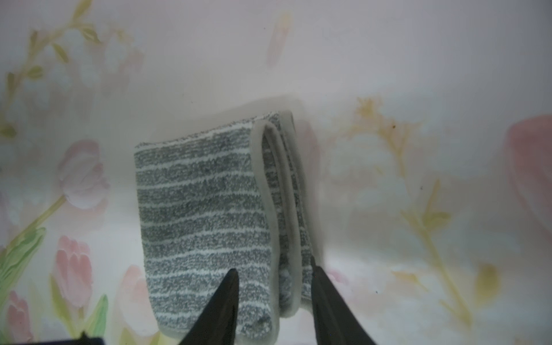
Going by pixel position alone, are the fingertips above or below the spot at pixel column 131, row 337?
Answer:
above
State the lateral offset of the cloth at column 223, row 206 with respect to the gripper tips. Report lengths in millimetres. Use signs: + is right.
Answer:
-38
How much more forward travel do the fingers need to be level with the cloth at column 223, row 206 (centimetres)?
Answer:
5.3
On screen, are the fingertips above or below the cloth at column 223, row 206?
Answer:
below
